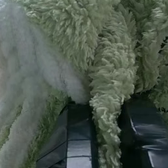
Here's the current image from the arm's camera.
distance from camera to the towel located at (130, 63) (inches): 3.2
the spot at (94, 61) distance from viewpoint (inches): 3.1
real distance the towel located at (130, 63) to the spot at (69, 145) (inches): 1.3
